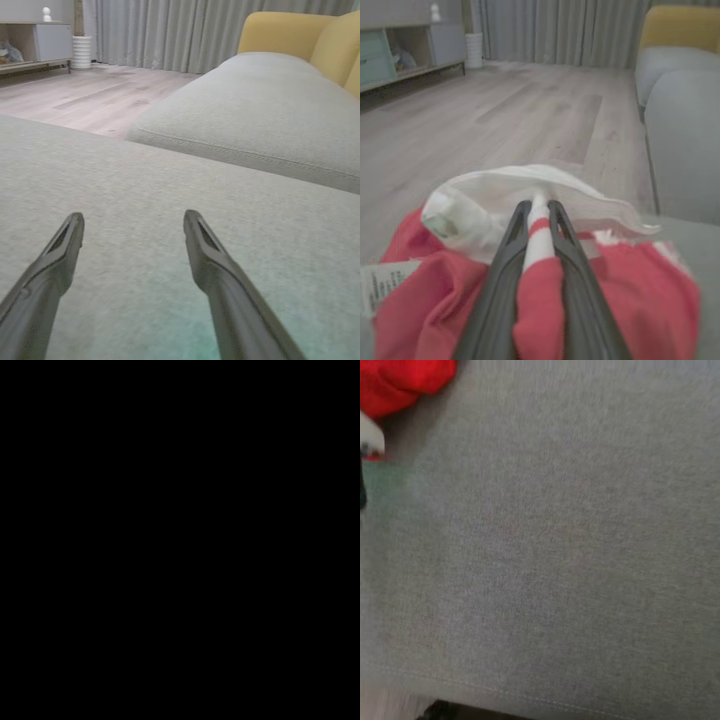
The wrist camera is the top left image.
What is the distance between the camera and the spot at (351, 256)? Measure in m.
Approx. 0.168 m.
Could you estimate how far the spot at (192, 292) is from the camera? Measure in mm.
Approx. 120 mm.
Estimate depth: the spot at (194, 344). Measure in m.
Approx. 0.099 m.
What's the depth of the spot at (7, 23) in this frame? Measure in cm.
Approx. 191.8 cm.
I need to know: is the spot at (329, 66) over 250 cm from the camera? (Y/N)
N.
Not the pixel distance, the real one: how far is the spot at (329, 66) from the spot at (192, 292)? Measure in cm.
Approx. 174.0 cm.
